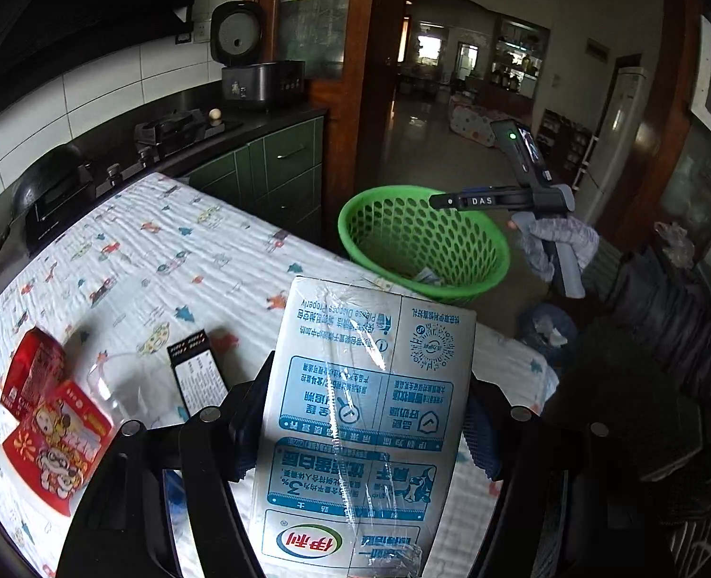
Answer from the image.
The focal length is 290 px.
Camera distance of the spot at pixel (440,73), in centimeters? Number only. -> 396.2
In terms of distance to the camera, which is greater: the spot at pixel (305,485) or the spot at pixel (449,73)? -> spot at pixel (449,73)
The spot at pixel (411,259) is further than the spot at pixel (419,326) by how much, in centimeters? Number only. -> 51.8
what depth is the spot at pixel (385,342) at
[centimeters] Number only. -> 9.2
The spot at pixel (373,175) is how far from the camera, in centimeters? Number only. -> 135.7
Give an estimate of the distance between the spot at pixel (419,326) and the spot at pixel (373,175). [centimeters] Number only. -> 138.7
Between the spot at pixel (411,259) and the spot at pixel (385,342), how far is it, in centimeters? Number only. -> 53.9
